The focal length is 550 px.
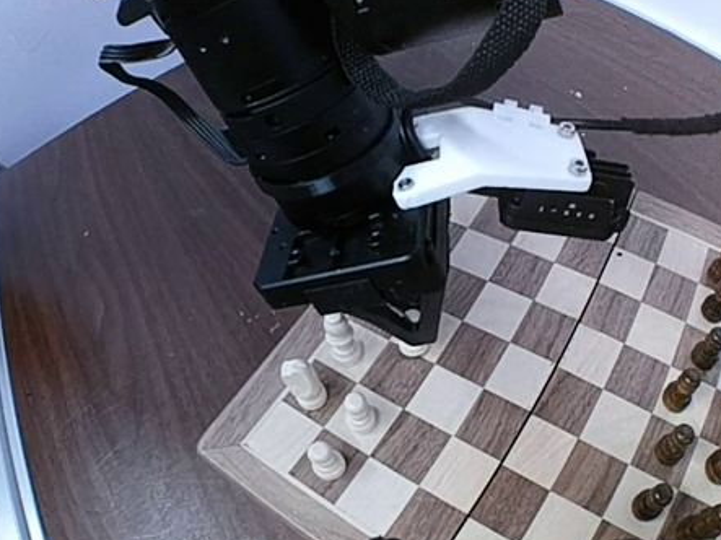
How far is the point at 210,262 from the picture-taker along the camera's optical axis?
0.399 m

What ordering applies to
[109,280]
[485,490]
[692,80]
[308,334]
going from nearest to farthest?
[485,490] < [308,334] < [109,280] < [692,80]

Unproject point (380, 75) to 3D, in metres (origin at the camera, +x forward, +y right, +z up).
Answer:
(0.166, 0.007, 0.061)

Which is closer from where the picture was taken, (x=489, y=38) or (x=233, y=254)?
(x=489, y=38)

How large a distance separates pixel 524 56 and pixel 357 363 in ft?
1.176

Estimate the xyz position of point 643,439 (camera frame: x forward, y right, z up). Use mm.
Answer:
(246, 144, -85)

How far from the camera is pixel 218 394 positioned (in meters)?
0.331

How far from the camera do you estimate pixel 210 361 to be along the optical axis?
347 millimetres

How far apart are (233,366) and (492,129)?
224mm

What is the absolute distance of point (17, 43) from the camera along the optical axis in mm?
521

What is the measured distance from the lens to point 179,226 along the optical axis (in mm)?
428

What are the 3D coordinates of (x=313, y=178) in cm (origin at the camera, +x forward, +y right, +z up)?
(18.9, -1.6, 3.2)

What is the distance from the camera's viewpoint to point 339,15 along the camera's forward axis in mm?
140

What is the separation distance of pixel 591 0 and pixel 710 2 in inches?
5.54

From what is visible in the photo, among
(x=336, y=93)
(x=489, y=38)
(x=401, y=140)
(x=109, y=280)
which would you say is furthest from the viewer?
(x=109, y=280)

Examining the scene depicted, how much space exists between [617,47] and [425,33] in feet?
1.468

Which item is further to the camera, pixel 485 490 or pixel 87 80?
pixel 87 80

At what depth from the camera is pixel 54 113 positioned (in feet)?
1.980

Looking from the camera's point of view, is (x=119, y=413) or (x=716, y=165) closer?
(x=119, y=413)

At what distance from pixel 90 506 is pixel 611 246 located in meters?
0.362

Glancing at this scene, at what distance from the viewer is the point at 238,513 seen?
0.927 feet

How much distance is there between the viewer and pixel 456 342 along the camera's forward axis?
0.299 m

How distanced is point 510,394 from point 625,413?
63mm
